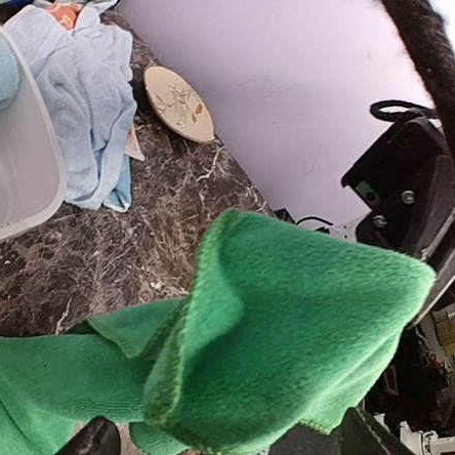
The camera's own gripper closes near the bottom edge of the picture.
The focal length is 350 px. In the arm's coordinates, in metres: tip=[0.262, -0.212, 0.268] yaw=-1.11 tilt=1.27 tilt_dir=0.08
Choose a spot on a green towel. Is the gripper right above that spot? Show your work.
Green towel: at (291, 318)
Spot straight below the gripper: (231, 433)
Gap right in the picture ≈ 0.004 m
Gap up in the picture ≈ 0.033 m
Picture right, in the arm's axes = (cos(yaw), sin(yaw)) = (cos(-1.11), sin(-1.11)) = (0.445, -0.896)
Picture up, in the arm's axes = (-sin(yaw), cos(yaw)) = (0.896, 0.445)
Move = gap right * picture right + gap up * picture up = 0.004 * (0.445, -0.896) + 0.033 * (0.896, 0.445) = (0.031, 0.011) m
Target = tip + move = (0.262, -0.212) + (0.031, 0.011) = (0.293, -0.201) m
Length of the move = sqrt(0.031^2 + 0.011^2) = 0.033 m
Lined up (within 0.02 m)? 0.033 >= 0.02, so no
